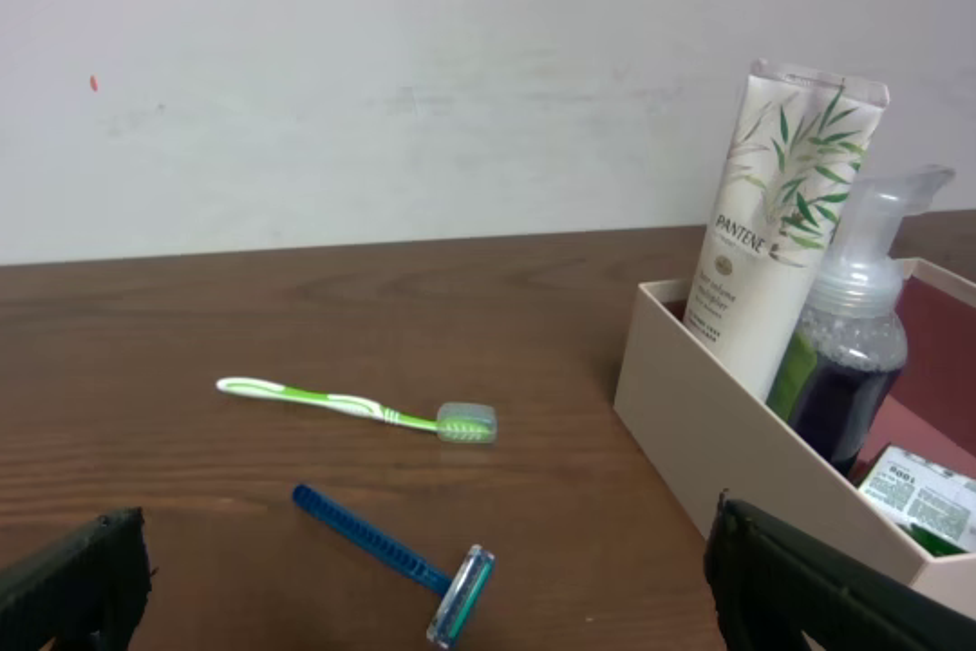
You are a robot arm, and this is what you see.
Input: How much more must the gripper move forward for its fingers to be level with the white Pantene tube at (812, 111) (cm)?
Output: It's 17.9 centimeters.
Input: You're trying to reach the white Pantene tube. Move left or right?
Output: Right for the white Pantene tube.
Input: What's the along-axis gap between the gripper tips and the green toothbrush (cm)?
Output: Around 22.3 centimeters forward.
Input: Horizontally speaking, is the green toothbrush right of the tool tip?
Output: yes
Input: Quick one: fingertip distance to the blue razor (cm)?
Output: It measures 18.4 centimeters.
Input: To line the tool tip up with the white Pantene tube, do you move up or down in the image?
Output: Needs to go up.
